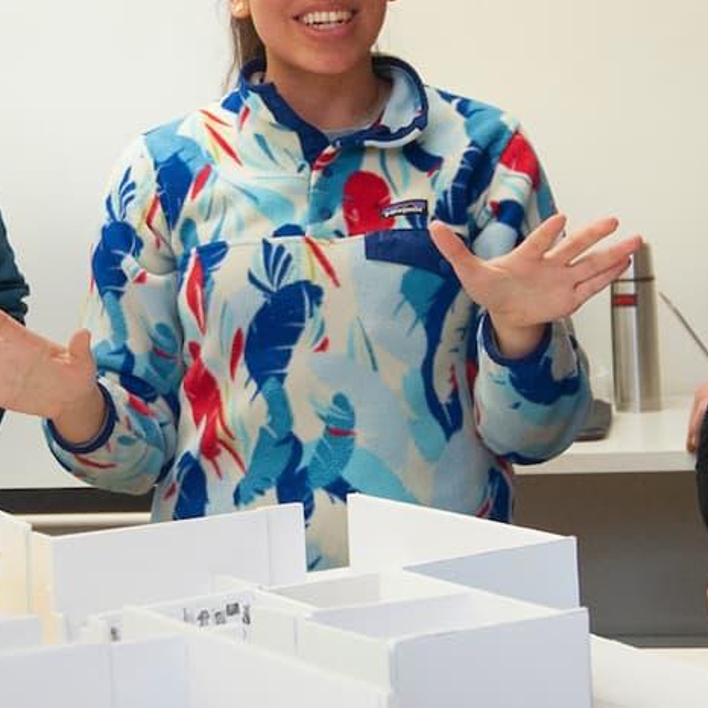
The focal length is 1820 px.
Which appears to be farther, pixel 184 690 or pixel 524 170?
pixel 524 170

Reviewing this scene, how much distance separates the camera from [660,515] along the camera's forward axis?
3.28 meters

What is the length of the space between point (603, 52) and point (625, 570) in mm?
925

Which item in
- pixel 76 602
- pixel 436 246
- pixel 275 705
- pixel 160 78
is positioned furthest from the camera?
pixel 160 78

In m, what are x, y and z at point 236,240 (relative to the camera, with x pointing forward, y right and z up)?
(1.98, -0.13, 0.12)

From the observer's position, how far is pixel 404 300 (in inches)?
77.2

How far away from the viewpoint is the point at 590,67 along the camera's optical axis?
3.18 m

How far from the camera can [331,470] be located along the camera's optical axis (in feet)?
6.31

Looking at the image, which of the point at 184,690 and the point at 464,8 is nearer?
the point at 184,690

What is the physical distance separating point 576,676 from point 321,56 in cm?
103

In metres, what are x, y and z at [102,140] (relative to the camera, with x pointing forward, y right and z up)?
(3.19, -0.44, 0.37)

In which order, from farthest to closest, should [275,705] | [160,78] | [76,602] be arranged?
[160,78], [76,602], [275,705]

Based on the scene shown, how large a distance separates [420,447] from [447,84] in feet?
4.59

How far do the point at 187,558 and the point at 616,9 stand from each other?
6.41ft

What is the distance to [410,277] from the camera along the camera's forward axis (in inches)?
77.4

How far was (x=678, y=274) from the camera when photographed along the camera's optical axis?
319 centimetres

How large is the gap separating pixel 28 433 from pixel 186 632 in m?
2.18

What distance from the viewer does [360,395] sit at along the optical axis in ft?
6.36

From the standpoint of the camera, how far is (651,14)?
3149mm

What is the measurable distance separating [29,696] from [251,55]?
1.23 metres

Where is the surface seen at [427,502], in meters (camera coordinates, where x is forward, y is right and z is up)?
(1.96, 0.08, -0.16)

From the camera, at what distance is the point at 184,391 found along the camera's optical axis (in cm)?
202

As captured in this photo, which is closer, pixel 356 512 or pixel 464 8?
pixel 356 512
